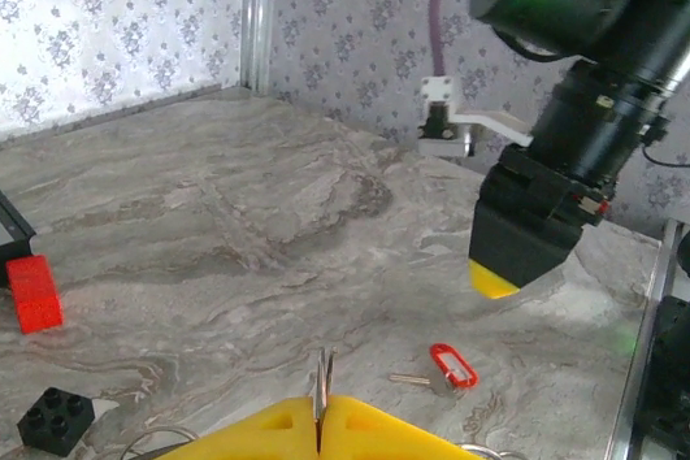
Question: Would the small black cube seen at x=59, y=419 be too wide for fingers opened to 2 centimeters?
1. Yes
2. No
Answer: 1. Yes

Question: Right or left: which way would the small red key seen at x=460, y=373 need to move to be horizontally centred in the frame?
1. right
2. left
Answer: 2. left

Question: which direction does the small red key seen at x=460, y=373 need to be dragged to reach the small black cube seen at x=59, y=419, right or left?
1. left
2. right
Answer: 1. left

